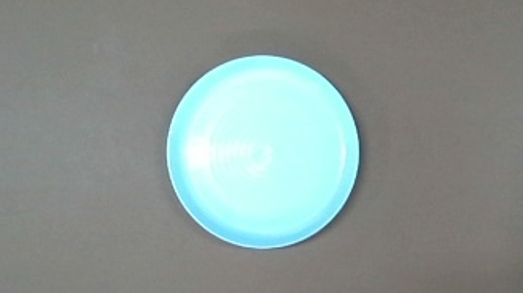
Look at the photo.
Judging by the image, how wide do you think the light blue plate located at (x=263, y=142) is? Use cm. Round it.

about 18 cm

